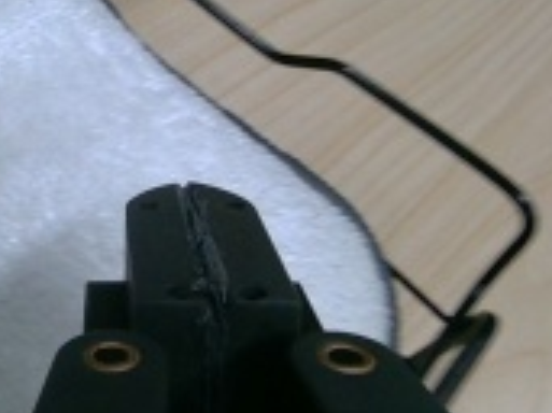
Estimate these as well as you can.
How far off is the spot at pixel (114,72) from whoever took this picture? The spot at pixel (114,72) sits 14.6 centimeters from the camera.
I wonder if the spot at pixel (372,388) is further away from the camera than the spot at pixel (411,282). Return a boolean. false
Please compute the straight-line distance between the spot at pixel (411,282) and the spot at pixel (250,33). The distance of the spot at pixel (411,282) from the spot at pixel (250,33) is about 10.1 centimeters.
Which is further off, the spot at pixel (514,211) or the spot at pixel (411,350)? For the spot at pixel (514,211) versus the spot at pixel (411,350), the deeper object is the spot at pixel (514,211).
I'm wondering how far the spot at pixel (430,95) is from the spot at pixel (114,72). The distance of the spot at pixel (114,72) from the spot at pixel (430,95) is about 15.1 centimeters.
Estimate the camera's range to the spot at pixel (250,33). Judging by eye, the spot at pixel (250,33) is 24.9 centimeters from the camera.
